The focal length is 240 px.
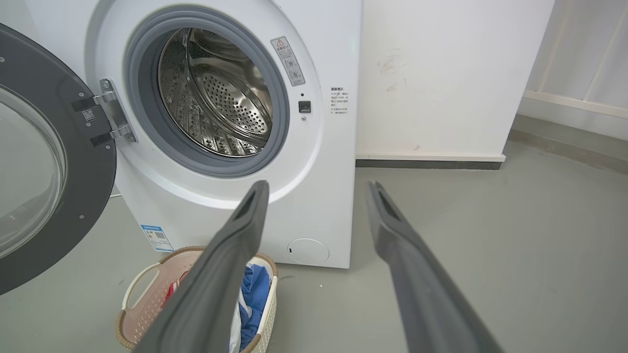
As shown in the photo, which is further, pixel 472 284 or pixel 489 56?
pixel 489 56

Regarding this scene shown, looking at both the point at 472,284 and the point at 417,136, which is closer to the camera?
the point at 472,284

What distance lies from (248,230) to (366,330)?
2.017 ft

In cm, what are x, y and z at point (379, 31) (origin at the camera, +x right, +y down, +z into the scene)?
(24.8, -51.7, 87.1)

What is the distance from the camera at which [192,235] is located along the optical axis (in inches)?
27.08

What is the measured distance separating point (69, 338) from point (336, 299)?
0.689 metres

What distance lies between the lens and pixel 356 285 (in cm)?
66.4

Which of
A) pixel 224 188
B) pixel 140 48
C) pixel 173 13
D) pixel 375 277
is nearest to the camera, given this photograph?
pixel 173 13

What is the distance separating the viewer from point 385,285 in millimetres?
658

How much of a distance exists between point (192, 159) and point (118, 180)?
22.1cm

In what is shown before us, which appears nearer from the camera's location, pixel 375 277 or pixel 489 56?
pixel 375 277

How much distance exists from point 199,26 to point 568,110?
1.811 meters

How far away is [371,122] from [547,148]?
989 millimetres

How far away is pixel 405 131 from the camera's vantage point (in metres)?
1.048

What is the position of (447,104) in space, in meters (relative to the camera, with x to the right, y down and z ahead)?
(0.546, -0.281, 0.966)

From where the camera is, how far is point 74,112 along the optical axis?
1.439ft

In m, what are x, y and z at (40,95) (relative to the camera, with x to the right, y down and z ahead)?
(-0.463, -0.134, 0.391)

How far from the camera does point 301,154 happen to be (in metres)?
0.512

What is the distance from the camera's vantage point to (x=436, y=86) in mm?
936

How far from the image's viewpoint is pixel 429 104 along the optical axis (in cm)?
97.5

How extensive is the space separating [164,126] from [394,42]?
81.4cm

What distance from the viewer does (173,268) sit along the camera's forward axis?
23.67 inches

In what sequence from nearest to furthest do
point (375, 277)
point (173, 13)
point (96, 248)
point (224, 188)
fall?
point (173, 13) < point (224, 188) < point (375, 277) < point (96, 248)
